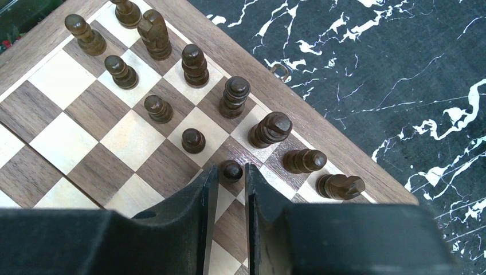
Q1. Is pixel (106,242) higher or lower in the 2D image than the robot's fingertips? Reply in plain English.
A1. In the 2D image, pixel (106,242) appears lower than the robot's fingertips.

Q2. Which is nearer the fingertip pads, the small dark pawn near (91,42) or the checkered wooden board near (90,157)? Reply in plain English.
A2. Relative to the fingertips, the closer of the small dark pawn near (91,42) and the checkered wooden board is the checkered wooden board.

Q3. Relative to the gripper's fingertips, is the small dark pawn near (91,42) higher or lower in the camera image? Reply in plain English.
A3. The small dark pawn near (91,42) is higher in the camera image.

